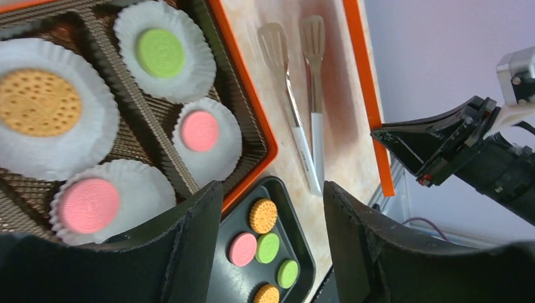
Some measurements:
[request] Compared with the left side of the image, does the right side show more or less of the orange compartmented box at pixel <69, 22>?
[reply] less
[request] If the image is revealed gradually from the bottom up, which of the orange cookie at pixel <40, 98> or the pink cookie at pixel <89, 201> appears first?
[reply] the pink cookie
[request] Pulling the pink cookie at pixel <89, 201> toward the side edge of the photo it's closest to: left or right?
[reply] left
